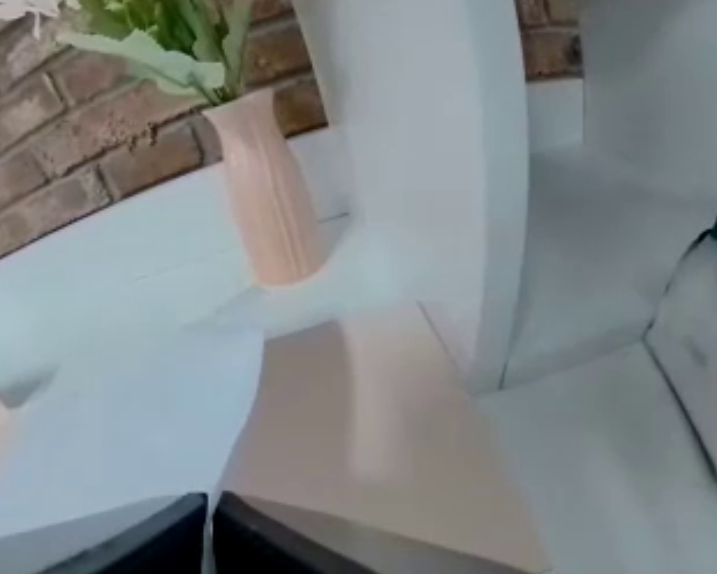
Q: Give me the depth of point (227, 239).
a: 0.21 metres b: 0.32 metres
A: b
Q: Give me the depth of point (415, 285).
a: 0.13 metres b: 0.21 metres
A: b
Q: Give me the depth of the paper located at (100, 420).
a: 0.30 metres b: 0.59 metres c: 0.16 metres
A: c
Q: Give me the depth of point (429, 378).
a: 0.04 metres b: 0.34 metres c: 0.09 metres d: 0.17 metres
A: d
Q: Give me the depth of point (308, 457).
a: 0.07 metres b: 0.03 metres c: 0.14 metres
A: c
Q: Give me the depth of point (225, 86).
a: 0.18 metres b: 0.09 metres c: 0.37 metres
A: a
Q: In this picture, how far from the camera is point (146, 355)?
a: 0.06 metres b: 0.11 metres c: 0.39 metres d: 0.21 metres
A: d
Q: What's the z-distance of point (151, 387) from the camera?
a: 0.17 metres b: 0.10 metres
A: a
